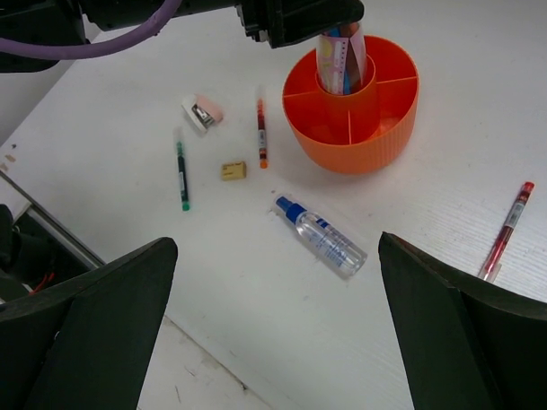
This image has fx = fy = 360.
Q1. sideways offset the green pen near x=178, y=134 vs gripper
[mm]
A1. 165 mm left

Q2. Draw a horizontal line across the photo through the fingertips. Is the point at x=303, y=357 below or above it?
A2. below

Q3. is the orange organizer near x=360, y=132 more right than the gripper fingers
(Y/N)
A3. Y

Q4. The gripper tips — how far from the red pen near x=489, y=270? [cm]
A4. 30.7 cm

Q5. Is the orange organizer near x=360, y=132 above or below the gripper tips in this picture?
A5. above

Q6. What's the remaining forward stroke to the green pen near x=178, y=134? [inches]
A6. 13.6 in

